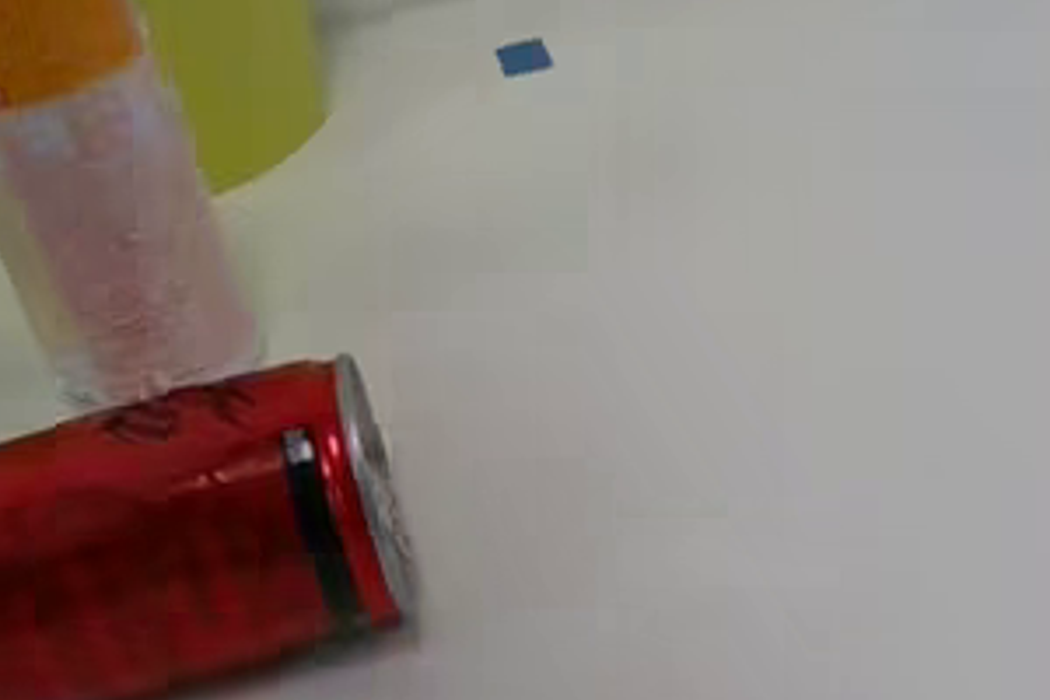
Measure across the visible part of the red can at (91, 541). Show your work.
Actual size ≈ 5.2 cm
Edges: (60, 427), (135, 697)
Size in the image = √((135 − 60)² + (697 − 427)²) = 280 px
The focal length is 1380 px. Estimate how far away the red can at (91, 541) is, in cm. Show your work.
Distance = focal length × actual size / size in the image = 1380 × 5.2 / 280 = 25.6 cm
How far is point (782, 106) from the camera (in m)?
0.445
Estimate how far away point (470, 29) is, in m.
0.577
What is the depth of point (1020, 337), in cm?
31.4
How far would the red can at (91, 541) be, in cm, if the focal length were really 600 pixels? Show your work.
Distance = focal length × actual size / size in the image = 600 × 5.2 / 280 = 11.1 cm
